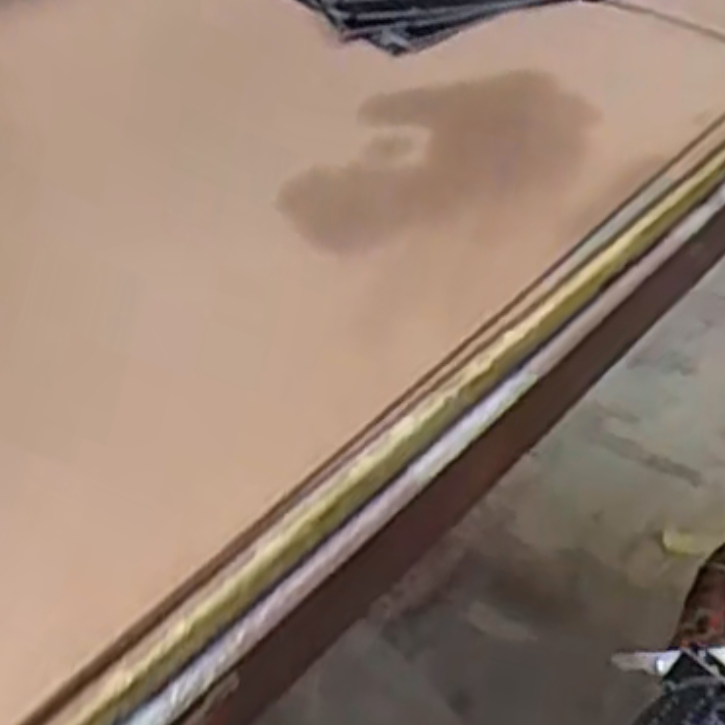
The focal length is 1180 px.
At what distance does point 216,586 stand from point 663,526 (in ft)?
2.314

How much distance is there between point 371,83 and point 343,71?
17mm

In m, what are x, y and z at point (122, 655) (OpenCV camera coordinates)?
(-0.051, 0.063, 0.261)

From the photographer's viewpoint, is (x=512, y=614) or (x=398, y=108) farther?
(x=512, y=614)

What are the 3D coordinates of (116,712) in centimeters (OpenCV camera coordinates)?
(-5.1, 7.4, 25.8)

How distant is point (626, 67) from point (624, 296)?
12.2 cm

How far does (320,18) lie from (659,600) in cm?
56.6

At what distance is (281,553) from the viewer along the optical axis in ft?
0.934

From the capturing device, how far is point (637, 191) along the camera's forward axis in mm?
380

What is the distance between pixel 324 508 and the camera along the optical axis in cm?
29.2

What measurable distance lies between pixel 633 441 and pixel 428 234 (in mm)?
646

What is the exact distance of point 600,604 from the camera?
33.69 inches

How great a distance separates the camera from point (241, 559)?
27.9 centimetres

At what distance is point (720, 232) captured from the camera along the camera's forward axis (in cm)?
39.8

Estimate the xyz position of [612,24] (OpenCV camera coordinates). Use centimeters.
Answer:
(10.1, -13.6, 46.5)

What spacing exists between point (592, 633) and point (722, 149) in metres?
0.486

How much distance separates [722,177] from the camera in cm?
39.9

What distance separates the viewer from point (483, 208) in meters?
0.373

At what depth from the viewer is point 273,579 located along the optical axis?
0.284m

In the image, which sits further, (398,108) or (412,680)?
(412,680)
